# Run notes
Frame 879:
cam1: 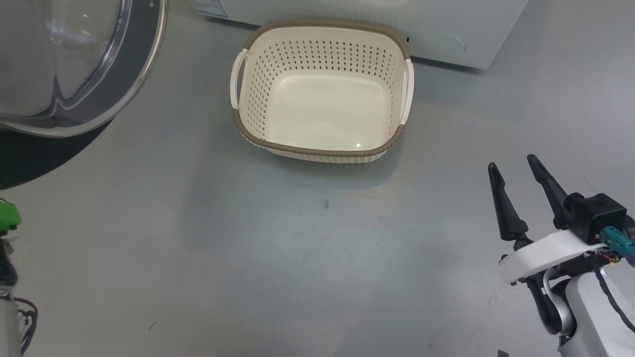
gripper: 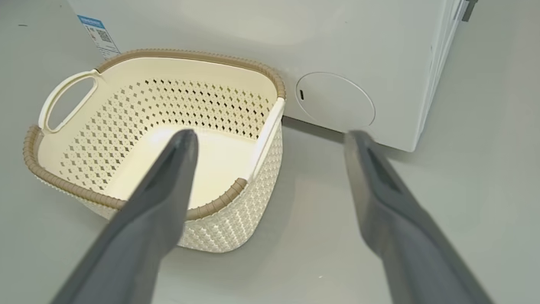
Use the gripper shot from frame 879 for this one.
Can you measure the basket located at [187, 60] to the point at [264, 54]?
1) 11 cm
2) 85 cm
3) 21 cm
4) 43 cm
1)
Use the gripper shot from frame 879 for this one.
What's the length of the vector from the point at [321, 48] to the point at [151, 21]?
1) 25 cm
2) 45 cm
1)
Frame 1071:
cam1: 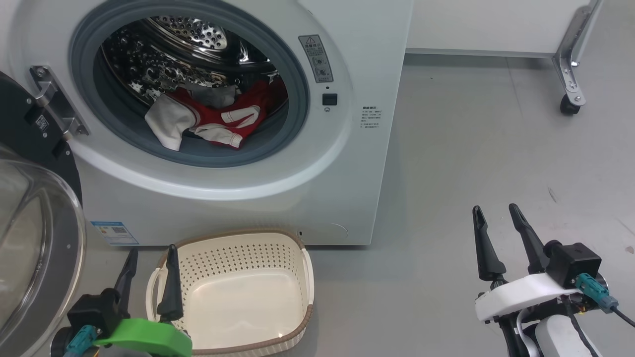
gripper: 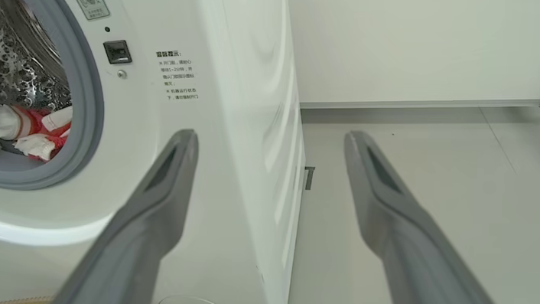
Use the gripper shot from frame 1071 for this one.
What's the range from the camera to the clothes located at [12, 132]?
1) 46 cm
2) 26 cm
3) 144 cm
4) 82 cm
1)
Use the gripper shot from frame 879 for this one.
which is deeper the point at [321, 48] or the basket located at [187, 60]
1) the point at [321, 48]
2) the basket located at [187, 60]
2)
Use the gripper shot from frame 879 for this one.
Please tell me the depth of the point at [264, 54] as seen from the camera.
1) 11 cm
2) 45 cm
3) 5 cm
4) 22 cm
2)
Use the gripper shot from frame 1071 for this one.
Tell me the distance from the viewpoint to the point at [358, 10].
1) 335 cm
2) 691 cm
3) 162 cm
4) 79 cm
4)
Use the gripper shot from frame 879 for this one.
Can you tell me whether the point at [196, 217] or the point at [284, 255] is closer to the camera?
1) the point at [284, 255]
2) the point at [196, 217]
2)
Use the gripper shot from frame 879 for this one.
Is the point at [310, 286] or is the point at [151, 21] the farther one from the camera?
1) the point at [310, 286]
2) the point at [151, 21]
2)
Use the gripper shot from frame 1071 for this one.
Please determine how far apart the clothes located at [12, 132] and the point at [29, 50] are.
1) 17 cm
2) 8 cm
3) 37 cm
1)
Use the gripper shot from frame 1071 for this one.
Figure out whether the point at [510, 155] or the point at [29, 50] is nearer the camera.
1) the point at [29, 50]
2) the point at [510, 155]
1)
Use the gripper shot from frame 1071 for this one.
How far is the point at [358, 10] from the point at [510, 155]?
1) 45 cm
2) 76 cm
1)
